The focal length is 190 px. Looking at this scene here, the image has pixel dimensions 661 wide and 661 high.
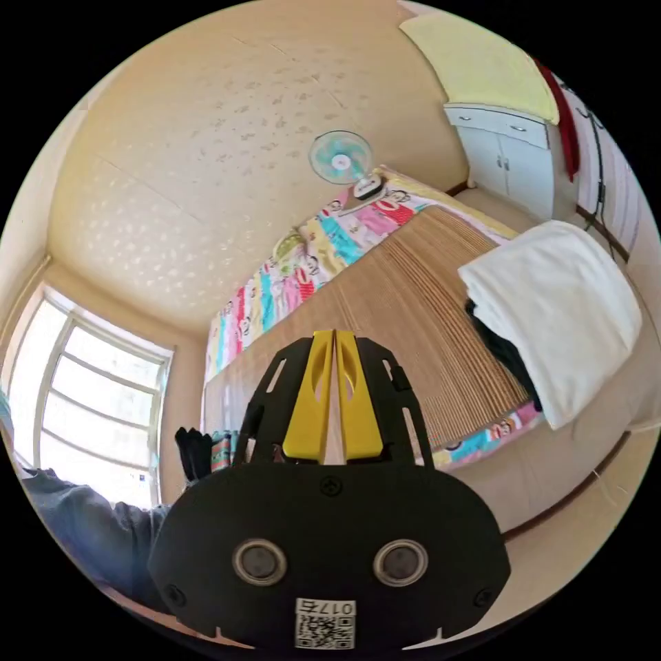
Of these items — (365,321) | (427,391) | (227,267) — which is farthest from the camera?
(227,267)

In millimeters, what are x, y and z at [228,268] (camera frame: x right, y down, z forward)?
(-893, -614, 1552)

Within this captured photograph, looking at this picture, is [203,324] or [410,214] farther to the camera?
[203,324]

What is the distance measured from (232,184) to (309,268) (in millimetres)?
873

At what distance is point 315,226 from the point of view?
1.27m

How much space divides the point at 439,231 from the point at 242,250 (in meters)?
1.46

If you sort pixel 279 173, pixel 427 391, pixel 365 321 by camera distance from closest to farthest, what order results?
pixel 427 391
pixel 365 321
pixel 279 173

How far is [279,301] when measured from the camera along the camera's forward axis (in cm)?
118.2

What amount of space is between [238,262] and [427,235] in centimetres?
149.4

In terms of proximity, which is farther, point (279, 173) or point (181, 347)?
point (181, 347)

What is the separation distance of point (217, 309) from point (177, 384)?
914 mm

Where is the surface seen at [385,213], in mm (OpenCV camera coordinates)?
(305, -640, 863)

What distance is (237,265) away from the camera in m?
1.55

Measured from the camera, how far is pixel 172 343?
181.2cm

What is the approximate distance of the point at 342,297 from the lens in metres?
0.84

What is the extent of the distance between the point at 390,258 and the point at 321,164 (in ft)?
2.45

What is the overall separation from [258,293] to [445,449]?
4.776 ft

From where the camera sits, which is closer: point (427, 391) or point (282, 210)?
point (427, 391)

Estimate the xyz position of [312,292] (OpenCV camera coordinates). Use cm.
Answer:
(-7.6, -23.2, 100.3)

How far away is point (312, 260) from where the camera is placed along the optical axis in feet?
3.69

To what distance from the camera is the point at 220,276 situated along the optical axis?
62.42 inches

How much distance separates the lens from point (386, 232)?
2.675 ft

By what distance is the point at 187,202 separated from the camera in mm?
1000
